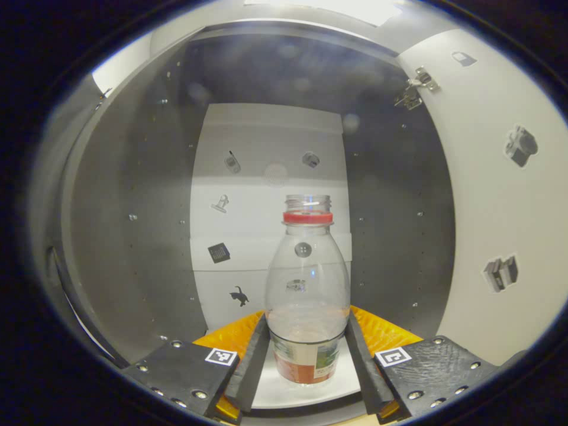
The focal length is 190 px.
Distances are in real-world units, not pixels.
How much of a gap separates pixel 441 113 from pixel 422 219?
0.185m

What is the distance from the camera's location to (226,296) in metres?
0.361

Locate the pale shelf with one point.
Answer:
(309,393)

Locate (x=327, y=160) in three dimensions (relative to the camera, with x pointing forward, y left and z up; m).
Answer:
(0.459, -0.109, 0.155)

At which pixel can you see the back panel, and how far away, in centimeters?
(270, 177), 42.0 centimeters

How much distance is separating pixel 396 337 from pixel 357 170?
0.391m

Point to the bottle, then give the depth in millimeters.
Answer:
(307, 290), 99 millimeters

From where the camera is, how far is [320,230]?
0.353 feet

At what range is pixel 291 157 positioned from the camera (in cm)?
43.9

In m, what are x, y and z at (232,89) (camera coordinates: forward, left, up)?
(0.353, 0.135, 0.337)

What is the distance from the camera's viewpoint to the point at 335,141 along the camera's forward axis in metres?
0.471

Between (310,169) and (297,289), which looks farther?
(310,169)

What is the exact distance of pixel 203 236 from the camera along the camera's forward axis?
36.9cm

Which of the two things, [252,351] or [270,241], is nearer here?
[252,351]

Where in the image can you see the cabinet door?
(512, 195)

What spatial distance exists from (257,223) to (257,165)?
0.488 feet

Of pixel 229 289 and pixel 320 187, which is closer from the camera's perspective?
pixel 229 289

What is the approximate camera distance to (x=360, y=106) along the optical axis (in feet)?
1.172

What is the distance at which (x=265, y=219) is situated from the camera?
1.329 feet

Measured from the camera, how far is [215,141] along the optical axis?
40.2cm

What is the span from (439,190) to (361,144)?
23.5 cm
